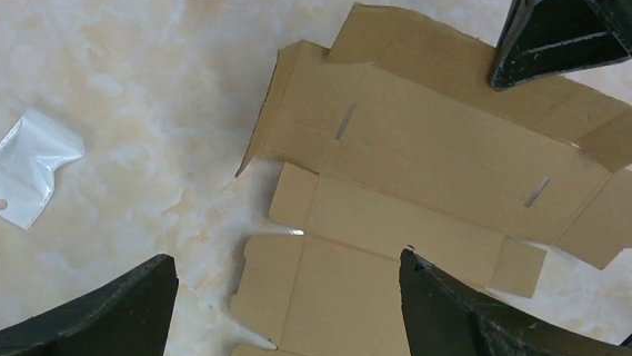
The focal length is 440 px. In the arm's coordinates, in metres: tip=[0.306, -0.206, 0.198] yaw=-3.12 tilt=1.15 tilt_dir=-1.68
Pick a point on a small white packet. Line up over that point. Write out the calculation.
Small white packet: pixel (13, 183)
Going straight down, the gripper lands at: (222, 295)
Error right in the image ≈ -0.145 m
Error up in the image ≈ 0.072 m
Image right, in the arm's axes = (cos(yaw), sin(yaw)) = (cos(-3.12), sin(-3.12)) = (-1.000, -0.022)
Image up, in the arm's axes = (-sin(yaw), cos(yaw)) = (0.022, -1.000)
Move = error right × image right + error up × image up = -0.145 × (-1.000, -0.022) + 0.072 × (0.022, -1.000) = (0.147, -0.069) m
Goal = tip + move = (0.306, -0.206) + (0.147, -0.069) = (0.453, -0.275) m
Length of the move = √(0.147² + (-0.069)²) = 0.162 m
Lined up to begin with (within 0.02 m)? 0.162 ≥ 0.02, so no
